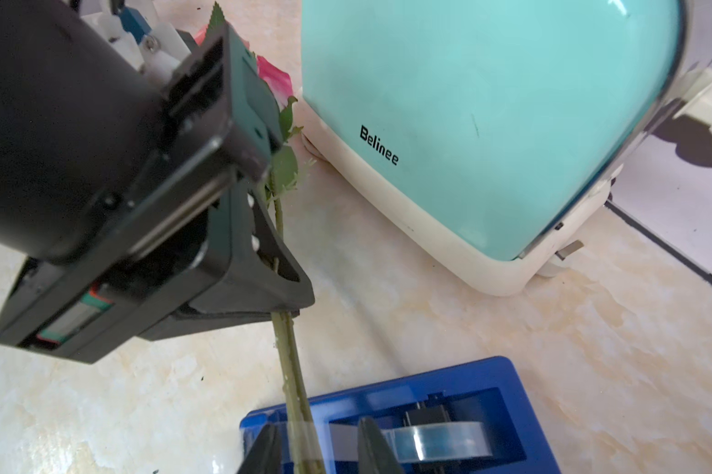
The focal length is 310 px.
If the image were flipped left-to-right, on which side of the tape near (442, 441) would the bouquet near (291, 370) be, right or left?
right
If the bouquet near (291, 370) is dragged toward the blue dispenser near (532, 427), which side of the bouquet near (291, 370) leads, right or left?
right
